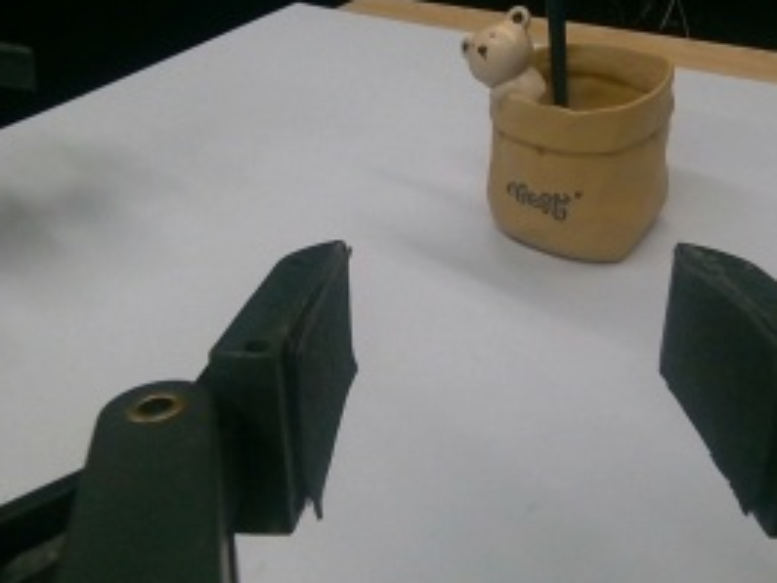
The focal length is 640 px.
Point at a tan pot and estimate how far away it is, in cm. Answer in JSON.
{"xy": [576, 162], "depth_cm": 25.8}
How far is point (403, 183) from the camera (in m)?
0.374
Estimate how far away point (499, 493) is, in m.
0.212
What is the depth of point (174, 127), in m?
0.480
